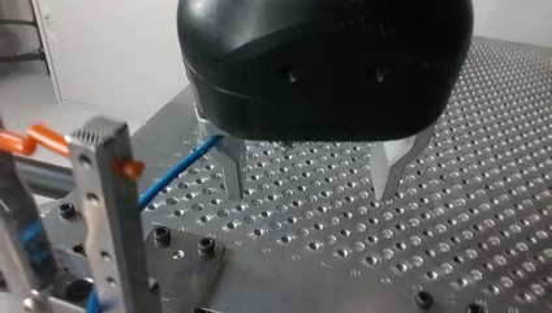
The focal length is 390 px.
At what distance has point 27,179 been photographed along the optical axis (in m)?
0.35

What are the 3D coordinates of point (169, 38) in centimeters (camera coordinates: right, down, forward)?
(-39.6, -46.7, 142.3)

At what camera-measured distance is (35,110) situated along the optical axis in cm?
164.1

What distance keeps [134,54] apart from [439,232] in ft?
4.75

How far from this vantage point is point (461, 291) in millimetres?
259

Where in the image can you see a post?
[103,209]

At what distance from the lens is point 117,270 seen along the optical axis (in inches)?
2.92

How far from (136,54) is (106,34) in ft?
0.41

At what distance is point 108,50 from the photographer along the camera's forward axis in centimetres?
150.7

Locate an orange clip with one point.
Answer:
(126,168)

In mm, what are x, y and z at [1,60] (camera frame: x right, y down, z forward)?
(-1281, -497, 1816)

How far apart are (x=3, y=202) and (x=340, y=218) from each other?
250 mm

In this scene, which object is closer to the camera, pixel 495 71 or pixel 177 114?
pixel 177 114

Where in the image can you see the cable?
(176, 172)

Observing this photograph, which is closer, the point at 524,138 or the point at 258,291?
the point at 258,291

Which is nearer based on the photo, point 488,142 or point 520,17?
point 488,142

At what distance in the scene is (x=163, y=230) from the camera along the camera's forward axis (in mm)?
264

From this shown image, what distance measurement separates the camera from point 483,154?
0.40m

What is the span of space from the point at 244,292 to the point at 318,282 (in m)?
0.05

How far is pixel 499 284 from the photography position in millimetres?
268
